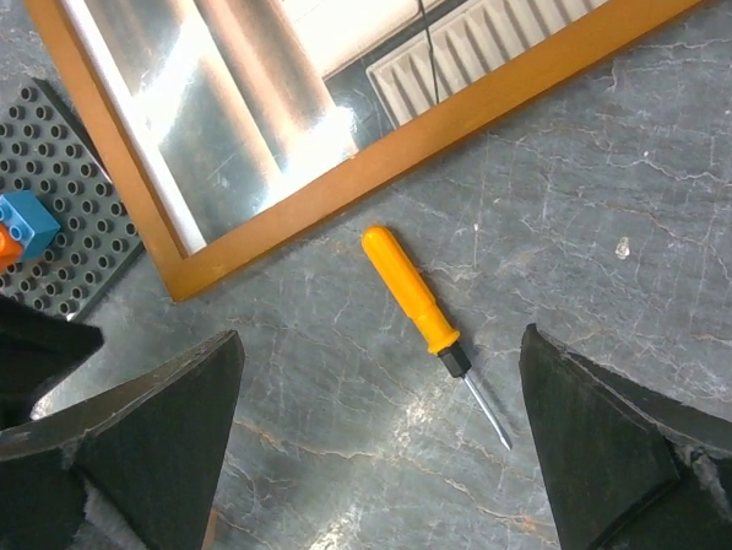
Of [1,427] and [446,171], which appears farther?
[446,171]

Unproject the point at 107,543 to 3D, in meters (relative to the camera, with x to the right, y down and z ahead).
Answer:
(-0.038, 0.039, 0.078)

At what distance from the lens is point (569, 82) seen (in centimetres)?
23.9

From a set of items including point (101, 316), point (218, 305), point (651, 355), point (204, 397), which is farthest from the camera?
point (101, 316)

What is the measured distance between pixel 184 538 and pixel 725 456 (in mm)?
97

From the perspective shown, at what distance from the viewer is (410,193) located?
11.08 inches

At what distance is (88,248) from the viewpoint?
0.343 metres

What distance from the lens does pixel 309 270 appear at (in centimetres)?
30.7

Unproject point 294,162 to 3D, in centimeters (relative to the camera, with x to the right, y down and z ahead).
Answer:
(-3.8, -6.1, 28.8)

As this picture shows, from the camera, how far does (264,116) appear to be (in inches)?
11.45

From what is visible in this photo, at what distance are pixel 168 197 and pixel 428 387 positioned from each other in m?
0.188

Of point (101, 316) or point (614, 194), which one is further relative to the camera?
point (101, 316)

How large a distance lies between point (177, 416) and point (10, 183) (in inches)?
13.36

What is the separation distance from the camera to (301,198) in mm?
282

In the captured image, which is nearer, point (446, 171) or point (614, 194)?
point (614, 194)

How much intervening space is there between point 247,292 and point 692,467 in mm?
283

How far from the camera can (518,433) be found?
280mm

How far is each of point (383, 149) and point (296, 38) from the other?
0.254 ft

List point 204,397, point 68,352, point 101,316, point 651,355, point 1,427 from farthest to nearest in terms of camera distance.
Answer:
point 101,316 → point 68,352 → point 651,355 → point 1,427 → point 204,397

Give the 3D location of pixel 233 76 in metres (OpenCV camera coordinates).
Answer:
(-0.072, -0.109, 0.294)

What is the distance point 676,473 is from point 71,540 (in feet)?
0.262

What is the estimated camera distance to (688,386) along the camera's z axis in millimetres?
249

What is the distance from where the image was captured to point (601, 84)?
24.4cm
